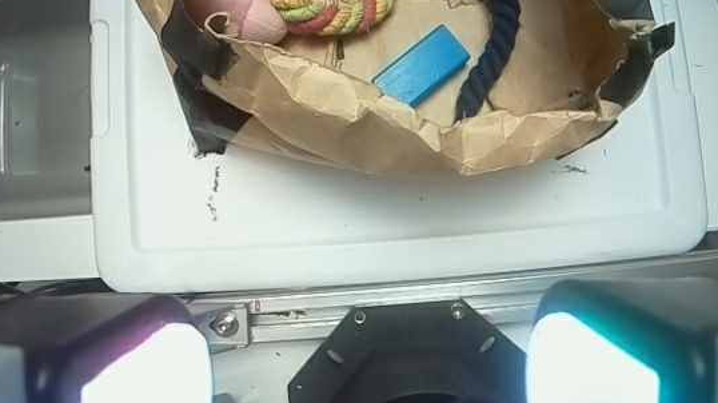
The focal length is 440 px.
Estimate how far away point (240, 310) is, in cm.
28.1
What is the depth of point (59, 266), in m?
0.297
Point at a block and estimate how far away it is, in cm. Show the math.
Pixel: (421, 64)
Edge pixels: (408, 51), (437, 87)
Size in pixels = sqrt((437 - 408)^2 + (87 - 51)^2) = 46 px
True size: about 3.0 cm
Distance from the camera = focal length * true size / size in pixels = 440 * 3.0 / 46 = 28.7 cm
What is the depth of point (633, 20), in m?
0.187
